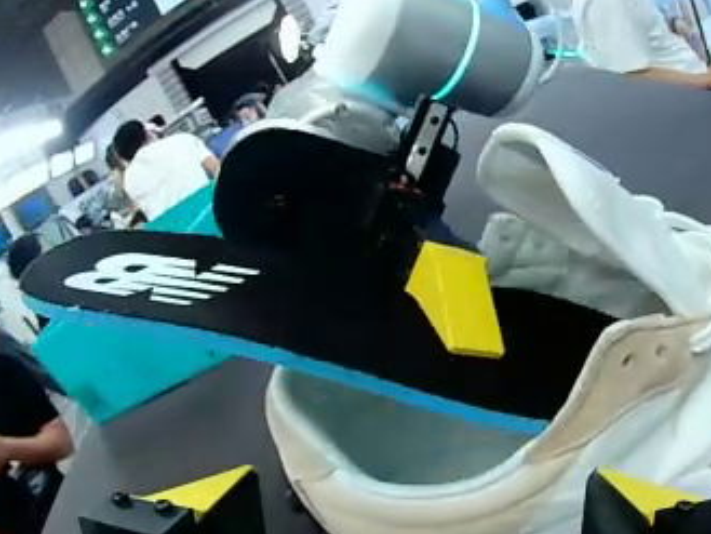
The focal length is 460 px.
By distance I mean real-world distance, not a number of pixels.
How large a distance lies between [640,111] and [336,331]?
0.585m

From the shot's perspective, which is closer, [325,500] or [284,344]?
[284,344]

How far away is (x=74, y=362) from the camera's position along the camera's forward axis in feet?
1.548

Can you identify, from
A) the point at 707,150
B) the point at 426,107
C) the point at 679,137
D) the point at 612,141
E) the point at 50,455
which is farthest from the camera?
the point at 50,455

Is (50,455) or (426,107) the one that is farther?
(50,455)

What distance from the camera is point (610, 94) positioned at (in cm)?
61.6

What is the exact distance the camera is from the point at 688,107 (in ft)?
1.482

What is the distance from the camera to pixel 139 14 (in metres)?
5.102

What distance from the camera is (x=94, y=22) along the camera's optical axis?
5.006 metres

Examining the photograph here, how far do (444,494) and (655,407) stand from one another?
7.4 centimetres

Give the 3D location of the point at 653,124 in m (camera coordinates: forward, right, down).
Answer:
(0.453, 0.355, -0.184)

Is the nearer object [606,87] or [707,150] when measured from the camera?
[707,150]

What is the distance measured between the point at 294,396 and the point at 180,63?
264.54 inches

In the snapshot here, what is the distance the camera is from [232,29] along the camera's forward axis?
5556mm

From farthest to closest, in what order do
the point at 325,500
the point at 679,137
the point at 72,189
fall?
the point at 72,189
the point at 679,137
the point at 325,500

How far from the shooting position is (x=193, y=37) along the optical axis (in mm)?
5528

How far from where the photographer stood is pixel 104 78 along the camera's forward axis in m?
5.427

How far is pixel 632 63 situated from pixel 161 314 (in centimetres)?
120.6

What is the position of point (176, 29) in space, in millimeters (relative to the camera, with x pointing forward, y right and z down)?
(5344, -2558, -3253)

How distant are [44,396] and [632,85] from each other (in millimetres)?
1572

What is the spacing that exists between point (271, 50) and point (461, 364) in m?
6.476

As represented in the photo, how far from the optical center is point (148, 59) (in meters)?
5.453

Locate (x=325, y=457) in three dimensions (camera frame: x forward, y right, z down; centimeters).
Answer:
(14.1, -1.1, 6.2)
